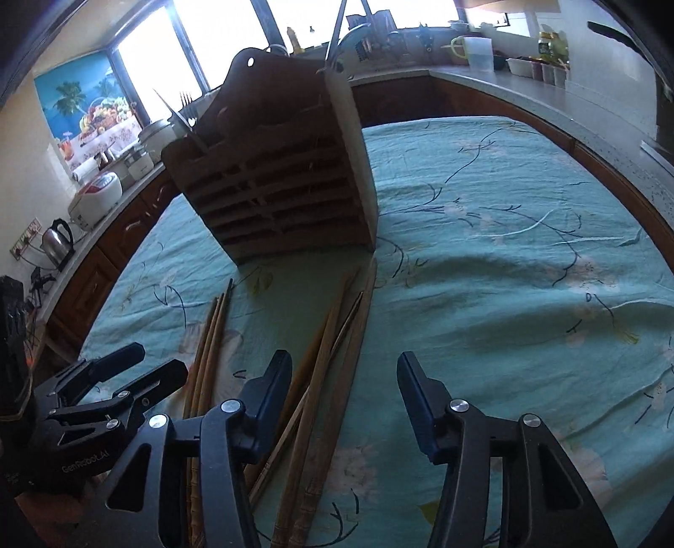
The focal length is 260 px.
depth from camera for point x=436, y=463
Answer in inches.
2.6 in from the camera.

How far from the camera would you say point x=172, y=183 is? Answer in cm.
113.3 cm.

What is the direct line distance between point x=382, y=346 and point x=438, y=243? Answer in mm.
Estimated: 91 mm.

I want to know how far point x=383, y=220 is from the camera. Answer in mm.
It's roughly 220 mm from the lens.

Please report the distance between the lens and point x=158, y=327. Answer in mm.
Depth: 220 mm.

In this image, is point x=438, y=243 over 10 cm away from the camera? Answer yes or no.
Yes.

